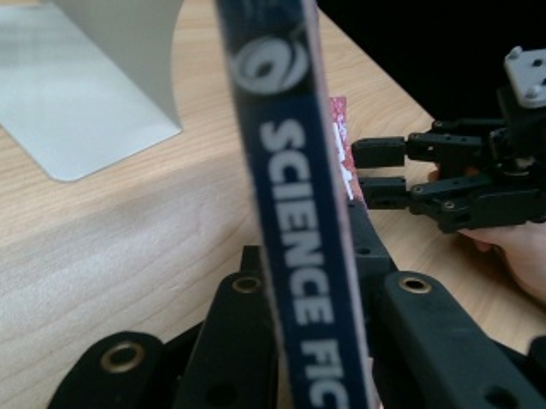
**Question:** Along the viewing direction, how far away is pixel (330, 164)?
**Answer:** 4.0 cm

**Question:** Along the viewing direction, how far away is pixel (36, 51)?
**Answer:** 22.7 cm

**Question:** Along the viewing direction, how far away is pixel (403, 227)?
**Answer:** 28.8 cm

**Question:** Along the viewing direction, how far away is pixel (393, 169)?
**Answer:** 33.0 cm

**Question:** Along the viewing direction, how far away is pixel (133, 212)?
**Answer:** 19.5 cm

